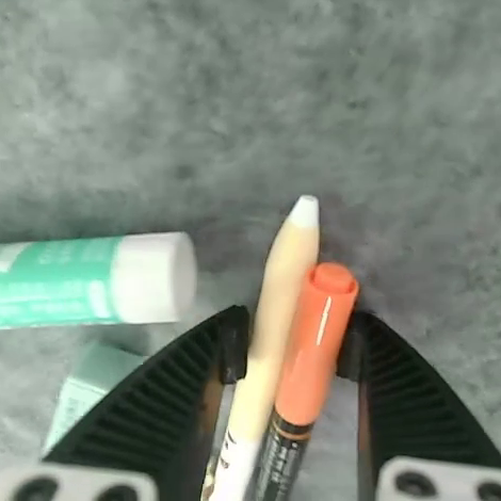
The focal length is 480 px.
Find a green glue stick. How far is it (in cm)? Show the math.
Position in the image: (66, 278)
Endpoints: (64, 239), (68, 325)
Apparent span = sqrt((68 - 64)**2 + (325 - 239)**2) = 86 px
Physical span ~ 2.1 cm
Distance from the camera = focal length * physical span / apparent span = 480 * 2.1 / 86 = 11.7 cm
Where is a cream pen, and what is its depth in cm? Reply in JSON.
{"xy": [274, 299], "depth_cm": 12.7}
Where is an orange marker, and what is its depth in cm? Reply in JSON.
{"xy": [307, 352], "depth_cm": 12.4}
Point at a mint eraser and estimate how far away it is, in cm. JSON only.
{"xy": [89, 389], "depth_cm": 13.2}
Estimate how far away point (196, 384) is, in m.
0.100
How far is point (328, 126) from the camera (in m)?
0.113
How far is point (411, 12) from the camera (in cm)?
10.2
